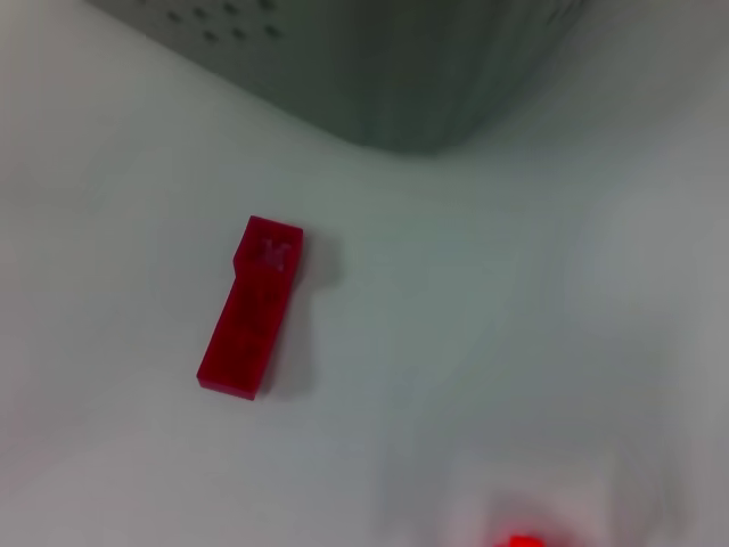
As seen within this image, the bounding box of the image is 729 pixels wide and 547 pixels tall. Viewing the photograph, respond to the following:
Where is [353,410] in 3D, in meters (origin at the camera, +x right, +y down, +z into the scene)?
(-0.005, 0.038, 0.195)

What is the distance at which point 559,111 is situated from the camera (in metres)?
0.212

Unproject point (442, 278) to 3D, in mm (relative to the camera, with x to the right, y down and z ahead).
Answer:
(21, 1, 202)

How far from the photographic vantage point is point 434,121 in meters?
0.179

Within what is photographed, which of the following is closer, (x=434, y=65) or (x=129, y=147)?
(x=434, y=65)

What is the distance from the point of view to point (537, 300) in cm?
20.2

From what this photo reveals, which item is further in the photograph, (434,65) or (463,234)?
(463,234)

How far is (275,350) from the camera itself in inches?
7.76

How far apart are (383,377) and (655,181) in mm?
101

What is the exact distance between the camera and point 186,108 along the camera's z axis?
21.0 centimetres

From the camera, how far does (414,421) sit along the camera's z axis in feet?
0.639

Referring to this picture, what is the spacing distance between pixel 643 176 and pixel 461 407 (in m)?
0.088

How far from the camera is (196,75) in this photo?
212 millimetres

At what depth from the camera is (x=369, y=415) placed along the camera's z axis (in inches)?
7.67

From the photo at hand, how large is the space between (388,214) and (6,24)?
0.132 metres

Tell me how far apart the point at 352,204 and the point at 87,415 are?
0.313 feet

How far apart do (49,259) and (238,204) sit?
0.056 m

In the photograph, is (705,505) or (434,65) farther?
(705,505)

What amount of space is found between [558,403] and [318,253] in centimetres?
8.1

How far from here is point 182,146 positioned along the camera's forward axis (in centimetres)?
20.8

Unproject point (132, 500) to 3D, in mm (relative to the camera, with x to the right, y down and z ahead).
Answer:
(-65, 61, 189)
